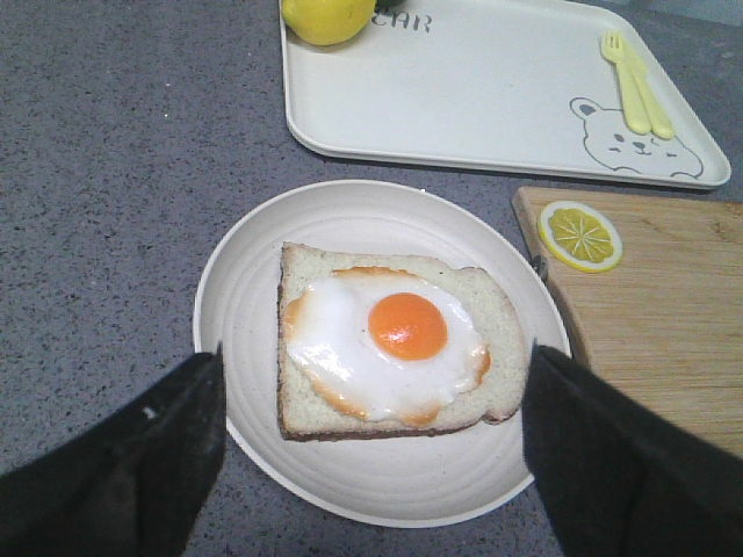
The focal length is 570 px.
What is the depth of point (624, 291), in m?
0.365
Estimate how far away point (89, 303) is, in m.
0.289
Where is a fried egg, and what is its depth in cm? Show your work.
Location: (389, 337)
Edge pixels: (332, 274), (438, 411)
Size in pixels = √((438 − 332)² + (411 − 274)²) = 173 px
Physical size ≈ 8.9 cm
Depth = focal length × physical size ÷ size in pixels = 570 × 8.9 ÷ 173 = 29.3 cm
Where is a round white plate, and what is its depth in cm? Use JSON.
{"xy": [250, 302], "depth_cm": 30.8}
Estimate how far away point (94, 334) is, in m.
0.280
